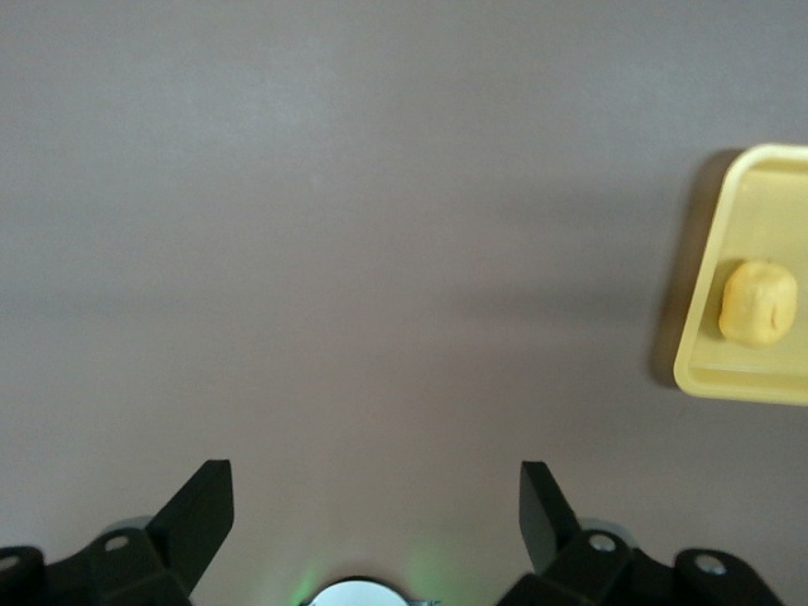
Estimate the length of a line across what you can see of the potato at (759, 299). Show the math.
Real size ≈ 8.5 cm
Opposite edges: (752, 344), (767, 261)
Size in pixels = √((767 - 752)² + (344 - 261)²) = 84 px
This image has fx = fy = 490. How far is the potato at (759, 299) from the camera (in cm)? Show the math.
Distance from the camera = focal length × real size / size in pixels = 490 × 8.5 / 84 = 49.6 cm
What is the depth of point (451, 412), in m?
0.568
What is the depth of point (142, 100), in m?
0.471
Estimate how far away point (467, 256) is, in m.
0.511
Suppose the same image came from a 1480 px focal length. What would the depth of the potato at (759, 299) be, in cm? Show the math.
Distance from the camera = focal length × real size / size in pixels = 1480 × 8.5 / 84 = 149.8 cm
